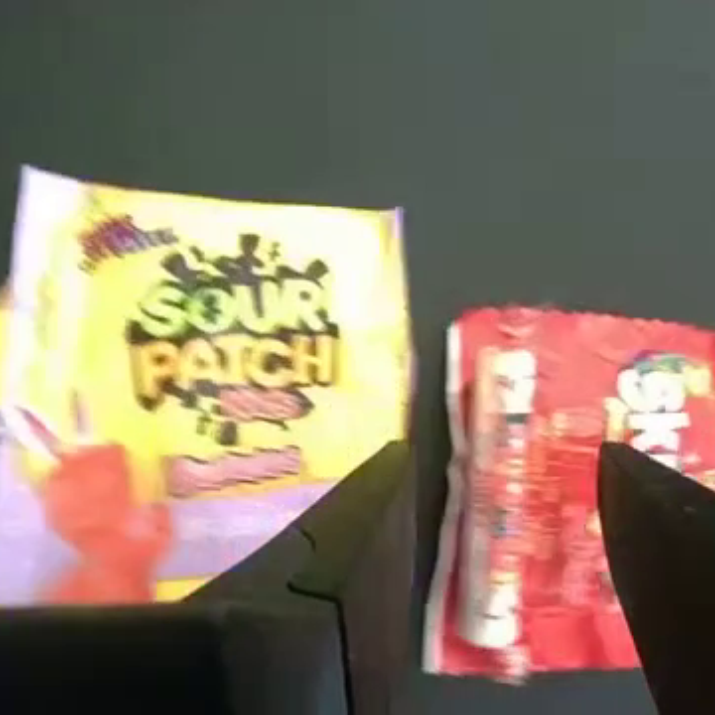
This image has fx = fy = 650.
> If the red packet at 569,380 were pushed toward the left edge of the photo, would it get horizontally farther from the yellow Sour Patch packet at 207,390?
No
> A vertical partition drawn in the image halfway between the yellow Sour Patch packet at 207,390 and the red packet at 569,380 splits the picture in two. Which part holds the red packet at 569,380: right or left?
Right
